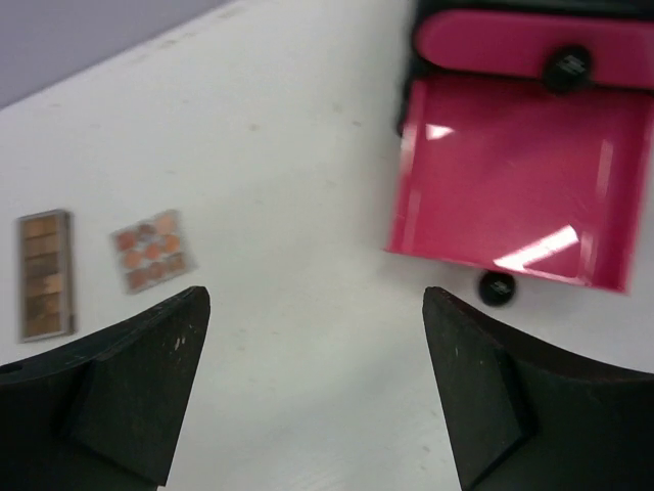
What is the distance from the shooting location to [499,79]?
297mm

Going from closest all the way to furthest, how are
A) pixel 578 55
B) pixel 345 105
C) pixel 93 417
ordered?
pixel 93 417 < pixel 578 55 < pixel 345 105

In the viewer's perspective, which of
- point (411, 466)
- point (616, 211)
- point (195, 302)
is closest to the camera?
point (195, 302)

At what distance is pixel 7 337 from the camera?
393mm

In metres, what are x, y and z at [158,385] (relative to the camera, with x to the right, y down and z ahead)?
(-0.046, 0.036, 0.107)

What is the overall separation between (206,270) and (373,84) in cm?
25.5

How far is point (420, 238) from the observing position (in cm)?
32.2

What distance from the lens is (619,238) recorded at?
0.961 ft

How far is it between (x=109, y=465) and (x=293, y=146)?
0.358 m

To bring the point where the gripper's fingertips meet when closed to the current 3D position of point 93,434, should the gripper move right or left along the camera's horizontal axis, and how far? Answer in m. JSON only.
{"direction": "left", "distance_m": 0.041}

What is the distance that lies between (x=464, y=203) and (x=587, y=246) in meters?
0.100

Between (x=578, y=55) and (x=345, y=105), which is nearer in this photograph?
(x=578, y=55)

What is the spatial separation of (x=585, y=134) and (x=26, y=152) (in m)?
0.548

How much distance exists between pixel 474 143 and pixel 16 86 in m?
0.483

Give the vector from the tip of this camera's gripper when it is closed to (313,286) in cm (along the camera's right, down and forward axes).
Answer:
(-1.0, 1.7, 22.7)

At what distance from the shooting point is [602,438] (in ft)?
0.182

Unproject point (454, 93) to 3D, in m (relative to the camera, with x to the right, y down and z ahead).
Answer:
(0.098, -0.123, 0.312)

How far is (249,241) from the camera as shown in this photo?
1.283 feet

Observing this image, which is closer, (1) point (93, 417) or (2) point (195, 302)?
(1) point (93, 417)

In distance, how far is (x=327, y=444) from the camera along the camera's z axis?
347 millimetres

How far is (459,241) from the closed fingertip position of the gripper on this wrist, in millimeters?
203

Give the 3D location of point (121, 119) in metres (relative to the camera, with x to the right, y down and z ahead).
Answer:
(-0.228, -0.144, 0.432)

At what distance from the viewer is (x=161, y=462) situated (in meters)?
0.109

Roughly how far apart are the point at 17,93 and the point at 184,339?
483 mm

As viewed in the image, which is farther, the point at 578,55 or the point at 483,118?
the point at 483,118

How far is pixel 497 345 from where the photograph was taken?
87mm

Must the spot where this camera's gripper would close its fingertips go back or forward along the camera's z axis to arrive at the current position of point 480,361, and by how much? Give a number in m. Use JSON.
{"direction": "back", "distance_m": 0.057}
